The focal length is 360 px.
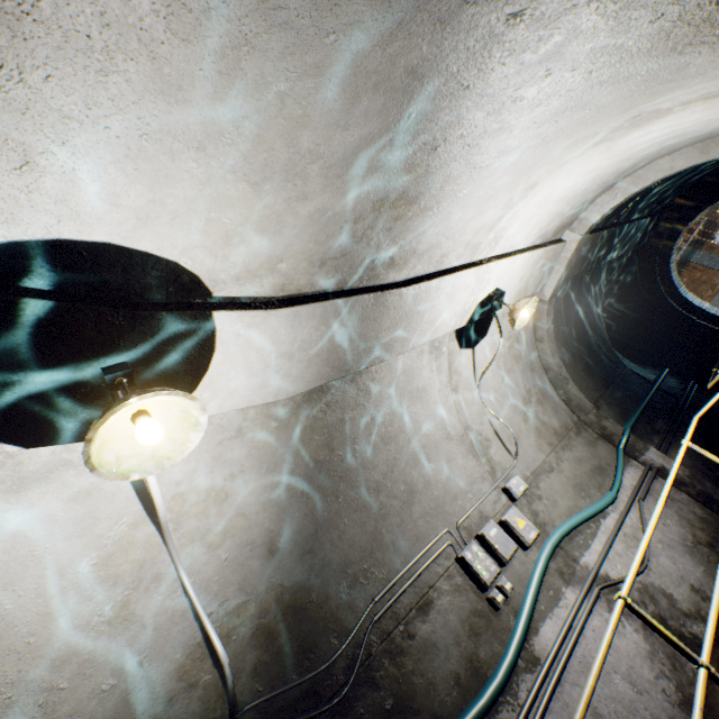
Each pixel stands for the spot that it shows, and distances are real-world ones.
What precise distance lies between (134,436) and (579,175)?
438cm

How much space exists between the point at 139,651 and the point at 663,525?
607 centimetres

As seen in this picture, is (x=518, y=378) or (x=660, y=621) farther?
(x=518, y=378)

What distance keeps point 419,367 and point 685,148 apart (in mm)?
4071

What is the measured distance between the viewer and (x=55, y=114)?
1.08m

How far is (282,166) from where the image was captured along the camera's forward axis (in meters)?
1.57

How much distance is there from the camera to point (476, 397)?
16.9ft

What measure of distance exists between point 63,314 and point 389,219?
1879 millimetres

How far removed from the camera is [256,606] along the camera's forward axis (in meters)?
2.77

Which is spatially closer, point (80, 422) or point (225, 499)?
point (80, 422)

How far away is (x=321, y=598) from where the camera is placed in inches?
123

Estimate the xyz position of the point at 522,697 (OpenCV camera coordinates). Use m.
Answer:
(1.43, 2.94, 3.13)

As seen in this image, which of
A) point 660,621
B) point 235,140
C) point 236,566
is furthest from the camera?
point 660,621

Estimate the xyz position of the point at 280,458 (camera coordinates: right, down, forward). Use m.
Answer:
(-0.69, 0.86, 3.12)

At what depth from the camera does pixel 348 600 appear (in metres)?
3.24

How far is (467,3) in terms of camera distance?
1046mm

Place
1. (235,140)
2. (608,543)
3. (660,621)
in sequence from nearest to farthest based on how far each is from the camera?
(235,140)
(660,621)
(608,543)

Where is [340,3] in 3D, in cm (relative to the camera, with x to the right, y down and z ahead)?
(-5, -97, 98)

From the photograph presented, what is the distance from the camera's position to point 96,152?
1.21 metres

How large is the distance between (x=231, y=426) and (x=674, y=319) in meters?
12.6

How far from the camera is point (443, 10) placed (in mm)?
1057

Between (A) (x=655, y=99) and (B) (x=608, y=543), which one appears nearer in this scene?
(A) (x=655, y=99)

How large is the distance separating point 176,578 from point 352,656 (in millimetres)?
1629
